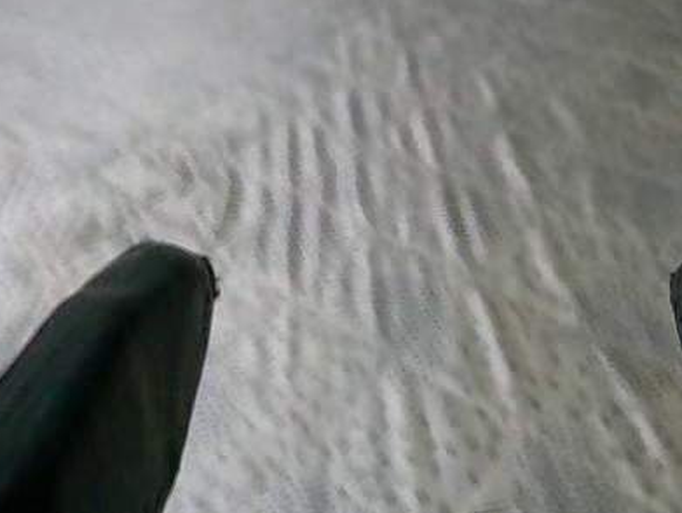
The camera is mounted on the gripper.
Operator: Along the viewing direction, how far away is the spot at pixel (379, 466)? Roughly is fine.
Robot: 44cm
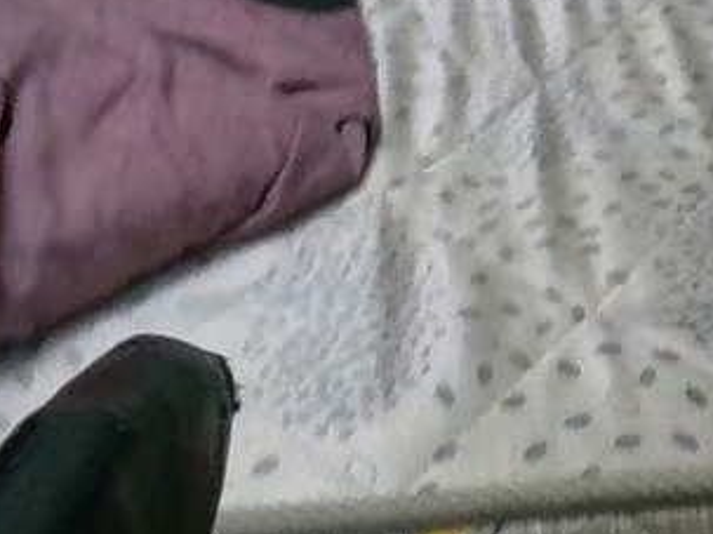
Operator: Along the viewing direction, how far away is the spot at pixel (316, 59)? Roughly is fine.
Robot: 39cm
